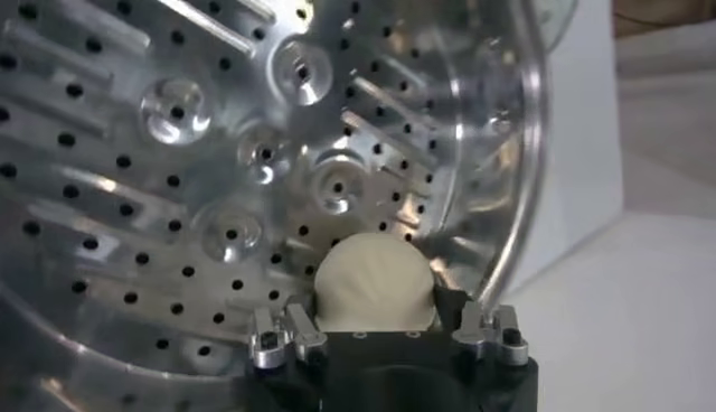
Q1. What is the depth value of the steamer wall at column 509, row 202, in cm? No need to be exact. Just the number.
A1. 23

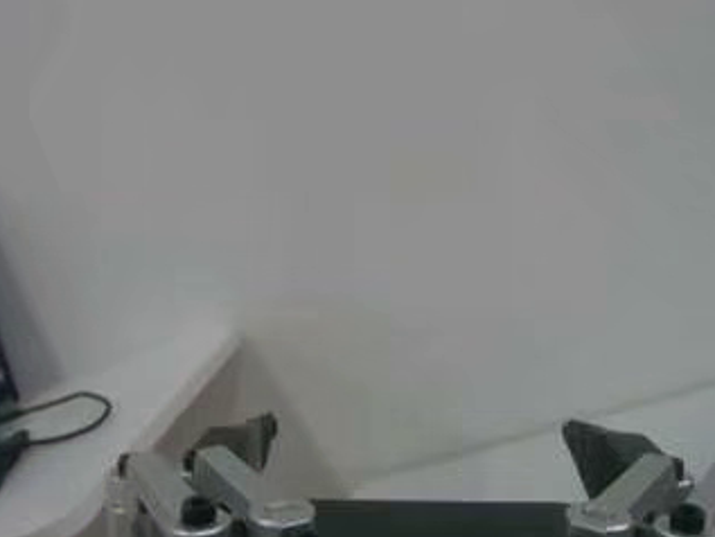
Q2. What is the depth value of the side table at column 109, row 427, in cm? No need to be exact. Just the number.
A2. 62

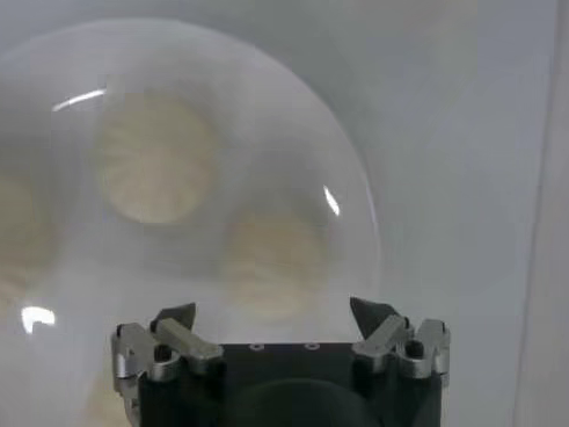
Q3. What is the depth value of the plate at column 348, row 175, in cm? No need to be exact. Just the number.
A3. 31

